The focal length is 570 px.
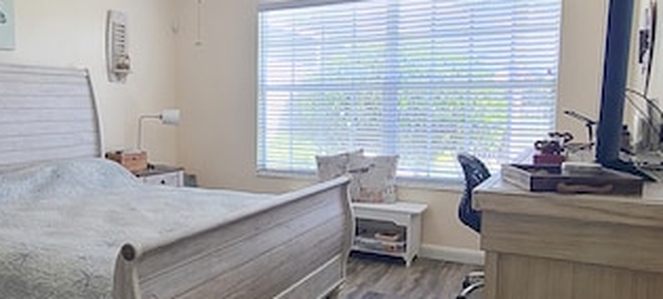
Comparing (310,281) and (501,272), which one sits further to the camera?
(310,281)

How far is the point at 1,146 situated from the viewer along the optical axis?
3329 millimetres

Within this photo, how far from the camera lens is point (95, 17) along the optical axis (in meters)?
4.28

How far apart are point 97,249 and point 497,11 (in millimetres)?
3318

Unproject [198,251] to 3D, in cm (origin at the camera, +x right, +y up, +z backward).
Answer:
(-49, -37, -203)

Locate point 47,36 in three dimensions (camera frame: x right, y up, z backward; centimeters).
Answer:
(-205, 82, -383)

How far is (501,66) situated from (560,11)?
1.61 ft

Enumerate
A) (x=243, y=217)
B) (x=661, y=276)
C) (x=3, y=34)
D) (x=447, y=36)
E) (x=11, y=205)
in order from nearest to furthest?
(x=661, y=276), (x=243, y=217), (x=11, y=205), (x=3, y=34), (x=447, y=36)

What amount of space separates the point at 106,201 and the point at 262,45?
90.4 inches

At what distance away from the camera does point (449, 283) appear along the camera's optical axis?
13.1 ft

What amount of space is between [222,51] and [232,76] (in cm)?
25

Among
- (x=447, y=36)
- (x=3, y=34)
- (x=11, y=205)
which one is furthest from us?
(x=447, y=36)

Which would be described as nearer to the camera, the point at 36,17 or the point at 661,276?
the point at 661,276

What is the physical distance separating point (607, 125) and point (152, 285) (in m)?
1.36

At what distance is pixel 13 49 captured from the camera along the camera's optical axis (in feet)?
11.7

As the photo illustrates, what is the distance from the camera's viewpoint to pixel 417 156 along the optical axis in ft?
15.2

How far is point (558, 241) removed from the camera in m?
1.44

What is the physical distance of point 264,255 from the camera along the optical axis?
2516 mm

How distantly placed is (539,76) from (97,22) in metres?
3.28

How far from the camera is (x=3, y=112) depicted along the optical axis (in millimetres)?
3357

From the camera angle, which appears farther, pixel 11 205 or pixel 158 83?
pixel 158 83

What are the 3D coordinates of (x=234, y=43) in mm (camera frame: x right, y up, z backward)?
(-890, 955, -5079)

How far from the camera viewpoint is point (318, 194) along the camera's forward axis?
3.14 m
